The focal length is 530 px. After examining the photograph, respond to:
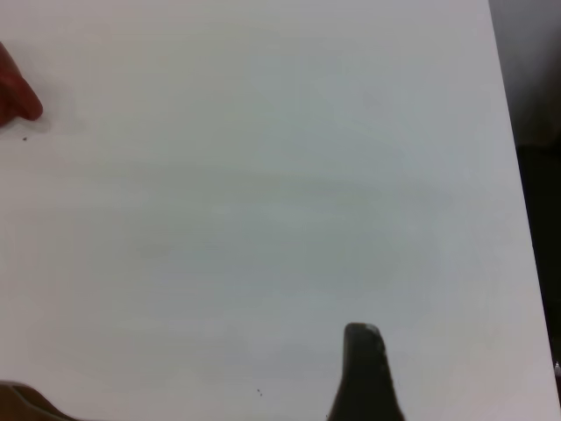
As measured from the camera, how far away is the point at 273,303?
1.580 feet

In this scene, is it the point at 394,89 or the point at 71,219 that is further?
the point at 394,89

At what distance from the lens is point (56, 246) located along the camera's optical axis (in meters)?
0.503

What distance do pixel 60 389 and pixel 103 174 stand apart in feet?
0.689

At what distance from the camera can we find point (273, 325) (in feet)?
1.547

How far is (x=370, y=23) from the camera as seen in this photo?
2.136 feet

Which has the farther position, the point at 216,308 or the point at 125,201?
the point at 125,201

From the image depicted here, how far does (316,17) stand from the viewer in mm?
654

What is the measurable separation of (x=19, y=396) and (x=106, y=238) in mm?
152

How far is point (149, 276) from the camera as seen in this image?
0.491 meters

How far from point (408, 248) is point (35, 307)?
344 millimetres

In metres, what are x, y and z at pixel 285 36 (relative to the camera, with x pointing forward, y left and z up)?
(0.638, -0.011, 0.213)

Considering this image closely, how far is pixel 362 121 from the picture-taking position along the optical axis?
580 millimetres

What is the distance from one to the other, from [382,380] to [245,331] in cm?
37.9

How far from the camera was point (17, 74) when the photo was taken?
0.522m

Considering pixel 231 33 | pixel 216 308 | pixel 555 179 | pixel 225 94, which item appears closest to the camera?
pixel 216 308

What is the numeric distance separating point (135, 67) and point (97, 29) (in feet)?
0.255

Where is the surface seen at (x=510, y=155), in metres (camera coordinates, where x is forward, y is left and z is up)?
(0.563, -0.246, 0.062)

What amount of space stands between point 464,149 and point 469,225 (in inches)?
3.58

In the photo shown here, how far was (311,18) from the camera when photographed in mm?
652

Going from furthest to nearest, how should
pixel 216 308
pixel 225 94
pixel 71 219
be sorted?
pixel 225 94
pixel 71 219
pixel 216 308

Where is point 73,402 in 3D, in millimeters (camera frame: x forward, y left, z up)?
(439, 165, -153)
